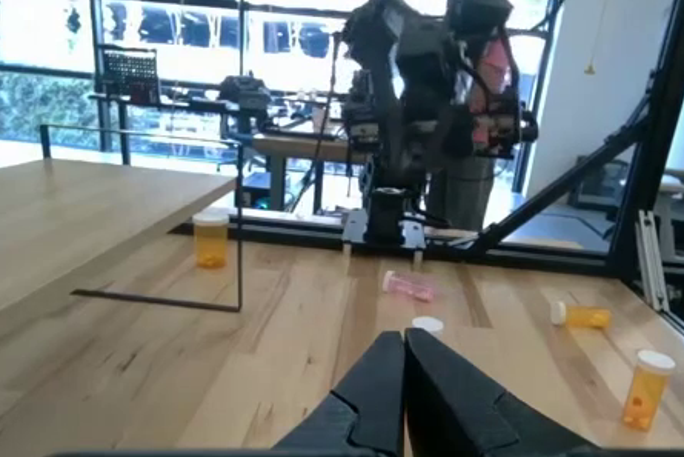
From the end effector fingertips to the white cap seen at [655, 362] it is 35.9 centimeters.
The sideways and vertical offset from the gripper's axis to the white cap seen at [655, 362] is 22.2 centimeters to the right and 14.7 centimeters down.
